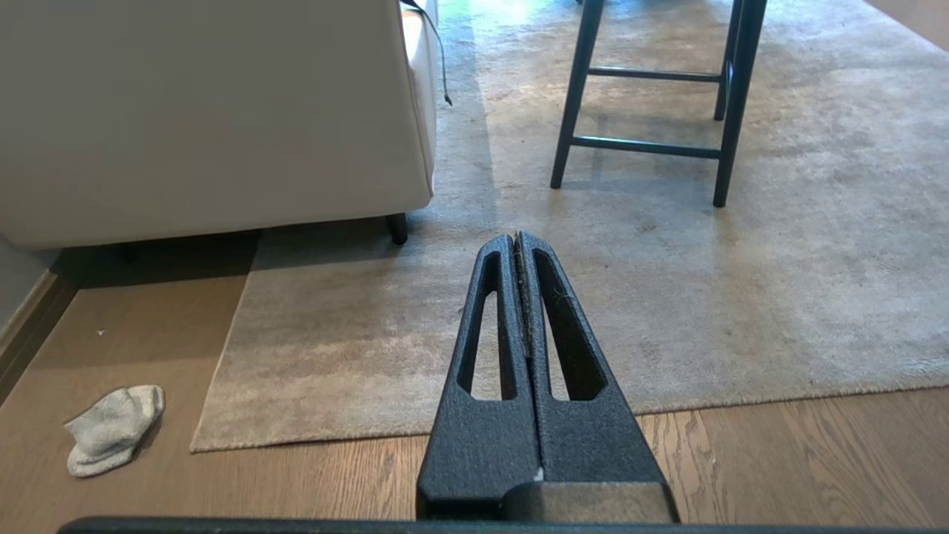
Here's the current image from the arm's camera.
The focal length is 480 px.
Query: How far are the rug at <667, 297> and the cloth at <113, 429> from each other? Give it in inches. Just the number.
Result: 39
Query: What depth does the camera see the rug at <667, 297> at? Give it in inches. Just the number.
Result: 36
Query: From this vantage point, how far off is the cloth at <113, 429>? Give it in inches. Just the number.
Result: 31
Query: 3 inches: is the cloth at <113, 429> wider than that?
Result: yep
